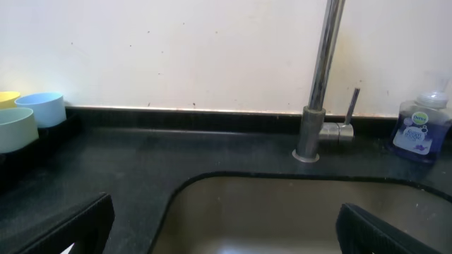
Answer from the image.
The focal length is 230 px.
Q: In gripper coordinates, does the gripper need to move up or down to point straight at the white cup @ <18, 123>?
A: down
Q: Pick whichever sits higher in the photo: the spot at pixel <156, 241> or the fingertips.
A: the fingertips
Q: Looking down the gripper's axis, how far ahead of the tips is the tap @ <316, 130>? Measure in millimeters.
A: 276
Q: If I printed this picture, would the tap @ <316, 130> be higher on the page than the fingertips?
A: yes
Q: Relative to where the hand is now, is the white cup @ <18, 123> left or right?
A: left
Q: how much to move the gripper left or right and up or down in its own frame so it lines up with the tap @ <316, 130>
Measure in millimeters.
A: 148 to the right and 110 down
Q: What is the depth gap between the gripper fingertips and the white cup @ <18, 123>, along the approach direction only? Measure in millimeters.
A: 248
